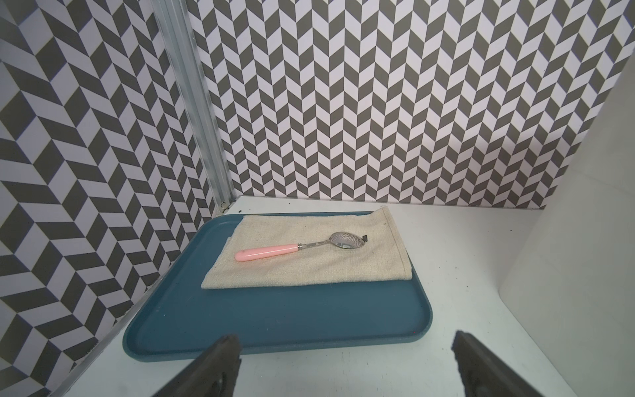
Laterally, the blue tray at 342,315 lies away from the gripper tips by 0.8 cm to the right.
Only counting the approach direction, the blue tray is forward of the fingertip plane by 11.1 cm.
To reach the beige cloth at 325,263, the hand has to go left.
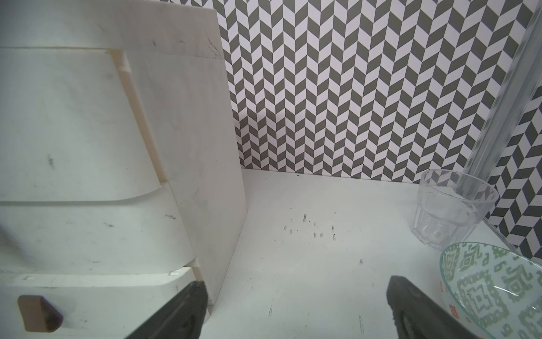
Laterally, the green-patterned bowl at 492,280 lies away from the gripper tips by 22.5 cm to the right.
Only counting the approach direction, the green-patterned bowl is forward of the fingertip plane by 7.5 cm.
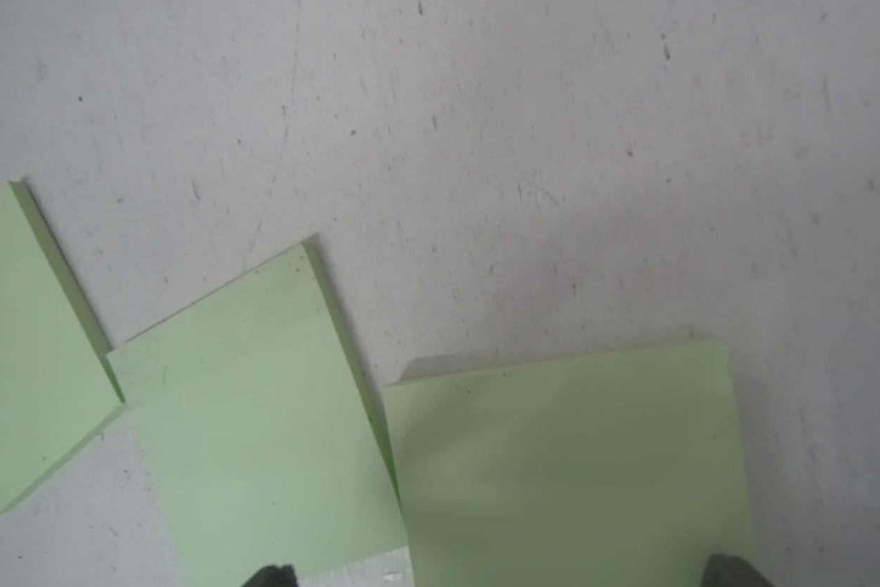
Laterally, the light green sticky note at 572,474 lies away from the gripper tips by 2.0 cm to the right.
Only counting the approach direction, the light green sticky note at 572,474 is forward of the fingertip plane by 1.3 cm.
